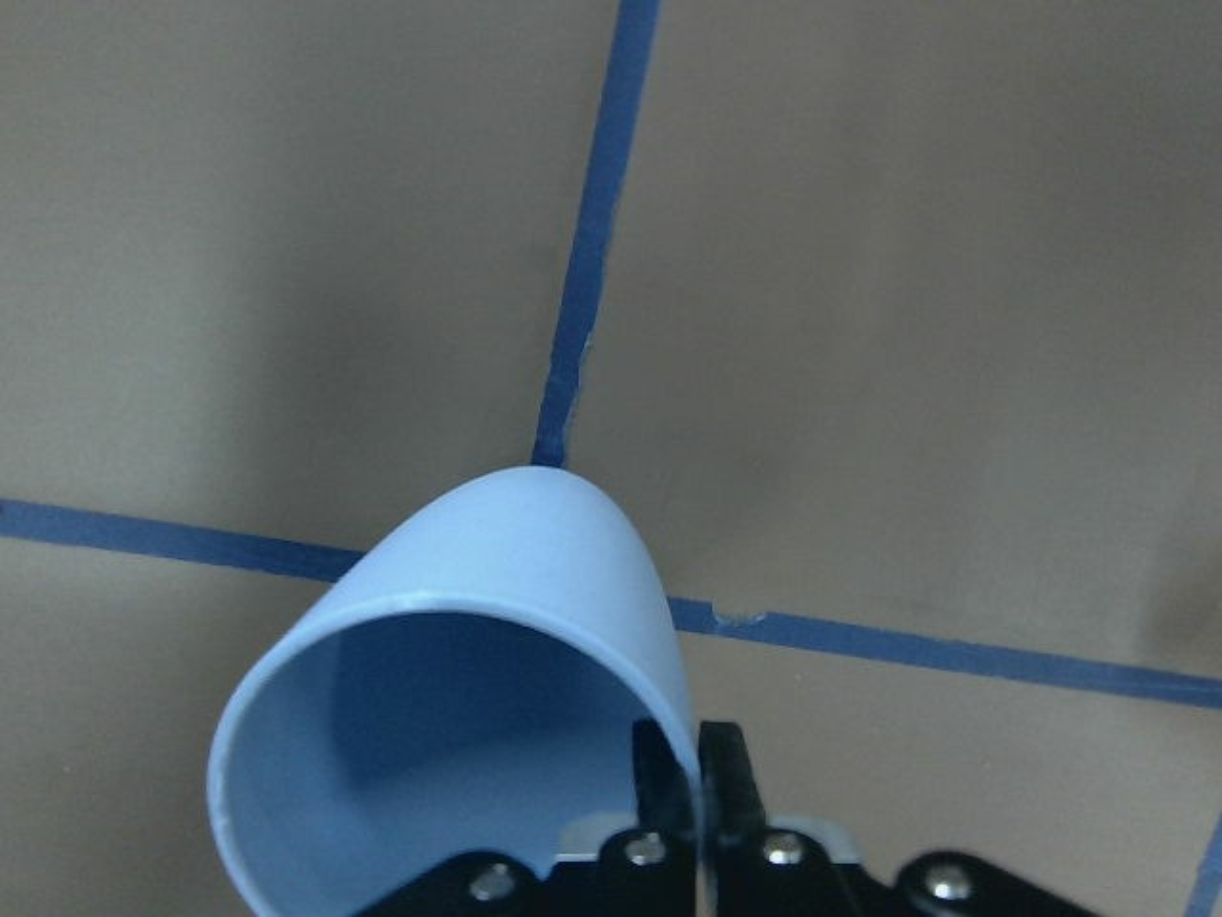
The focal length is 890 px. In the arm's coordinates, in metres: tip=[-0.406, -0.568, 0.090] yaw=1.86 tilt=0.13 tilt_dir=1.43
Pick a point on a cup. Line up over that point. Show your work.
Cup: at (447, 707)
Going straight down, the gripper lands at: (623, 607)
Gap right in the image ≈ -0.047 m
Gap up in the image ≈ -0.007 m
Image right, in the arm's axes = (cos(yaw), sin(yaw)) = (cos(1.86), sin(1.86)) = (-0.285, 0.958)
Image up, in the arm's axes = (-sin(yaw), cos(yaw)) = (-0.958, -0.285)
Move = gap right × image right + gap up × image up = -0.047 × (-0.285, 0.958) + (-0.007) × (-0.958, -0.285) = (0.020, -0.043) m
New position = tip + move = (-0.406, -0.568) + (0.020, -0.043) = (-0.386, -0.611) m
Distance to move = √(0.020² + (-0.043)²) = 0.047 m
Lined up before moving (within 0.02 m)? 0.047 ≥ 0.02, so no
